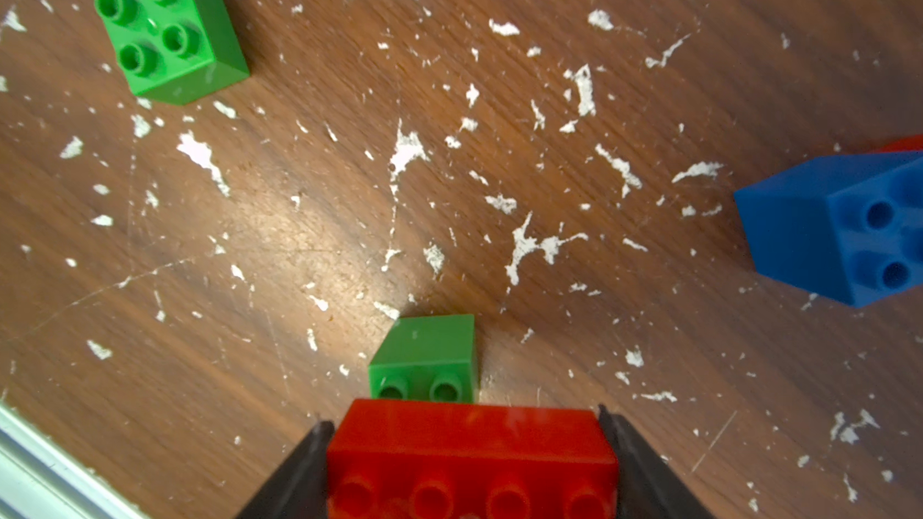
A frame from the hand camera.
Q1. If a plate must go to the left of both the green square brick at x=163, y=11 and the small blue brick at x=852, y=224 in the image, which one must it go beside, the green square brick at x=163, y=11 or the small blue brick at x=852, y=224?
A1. The green square brick

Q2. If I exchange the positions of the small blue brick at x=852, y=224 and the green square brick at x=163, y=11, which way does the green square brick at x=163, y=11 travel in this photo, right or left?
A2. Right

